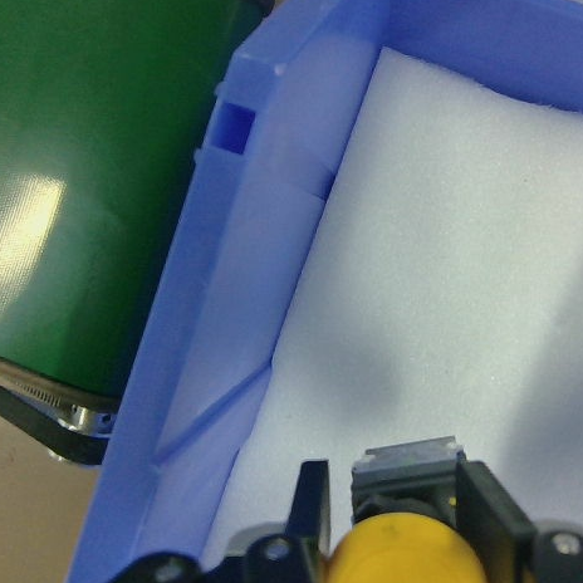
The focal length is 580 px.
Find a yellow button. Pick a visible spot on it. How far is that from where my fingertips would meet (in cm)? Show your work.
Where the fingertips would meet: at (396, 498), depth: about 16.0 cm
Yellow button: at (397, 548), depth: about 12.9 cm
Ahead = object depth - fingertip depth = 12.9 - 16.0 = -3.1 cm
Right of the fingertips: about -0.2 cm
Down from the fingertips: about 0.0 cm
Total distance = sqrt(ahead^2 + right^2 + down^2) = sqrt((-3.1)^2 + (-0.2)^2 + 0.0^2) = 3.1 cm
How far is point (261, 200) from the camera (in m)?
0.149
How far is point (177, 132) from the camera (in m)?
0.199
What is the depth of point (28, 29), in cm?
20.2
